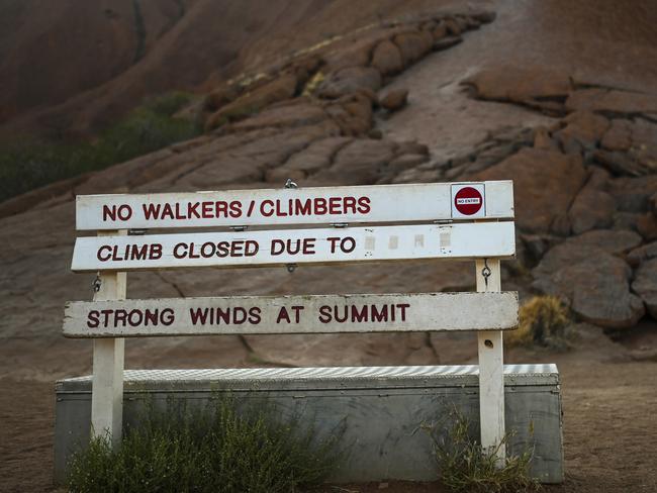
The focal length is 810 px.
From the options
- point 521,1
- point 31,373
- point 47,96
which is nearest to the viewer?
point 31,373

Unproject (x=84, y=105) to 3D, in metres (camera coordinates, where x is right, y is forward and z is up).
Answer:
(-13.96, 46.31, 8.06)

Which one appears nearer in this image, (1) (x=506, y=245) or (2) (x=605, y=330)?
(1) (x=506, y=245)

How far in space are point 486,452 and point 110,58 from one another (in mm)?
49896

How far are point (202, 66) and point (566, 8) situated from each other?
79.3 feet

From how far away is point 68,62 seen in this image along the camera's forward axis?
5056 centimetres

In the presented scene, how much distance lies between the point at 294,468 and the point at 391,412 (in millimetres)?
861

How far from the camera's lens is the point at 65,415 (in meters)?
6.58

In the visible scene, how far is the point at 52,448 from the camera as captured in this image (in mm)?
8234

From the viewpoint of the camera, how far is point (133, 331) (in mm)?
6215

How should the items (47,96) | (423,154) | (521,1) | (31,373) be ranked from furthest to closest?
(47,96) → (521,1) → (423,154) → (31,373)

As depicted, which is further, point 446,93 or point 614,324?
point 446,93

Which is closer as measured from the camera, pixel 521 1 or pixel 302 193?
pixel 302 193

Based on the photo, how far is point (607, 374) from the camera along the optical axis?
12938 mm

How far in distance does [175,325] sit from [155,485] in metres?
1.21

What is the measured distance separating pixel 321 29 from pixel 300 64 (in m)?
9.10

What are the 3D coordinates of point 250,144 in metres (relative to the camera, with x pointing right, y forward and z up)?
(-2.17, 22.41, 2.81)

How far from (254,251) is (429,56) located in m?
25.1

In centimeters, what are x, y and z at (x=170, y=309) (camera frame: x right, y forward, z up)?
(-122, 624, -49)

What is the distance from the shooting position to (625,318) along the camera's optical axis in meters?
15.0

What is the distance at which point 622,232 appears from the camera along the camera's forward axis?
17.2 meters

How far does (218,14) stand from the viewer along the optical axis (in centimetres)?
5241

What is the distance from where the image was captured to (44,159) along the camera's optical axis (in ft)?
102
